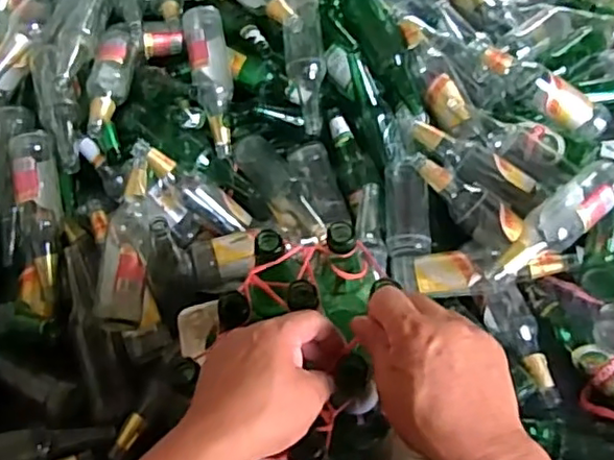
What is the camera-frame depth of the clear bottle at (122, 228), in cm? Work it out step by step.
Edges: (137, 151), (125, 332)
True size across the line of sight: about 27.3 cm
Size in pixels = sqrt((137 - 125)^2 + (332 - 151)^2) = 181 px
Focal length: about 620 px
Distance from the camera = focal length * true size / size in pixels = 620 * 27.3 / 181 = 93.5 cm
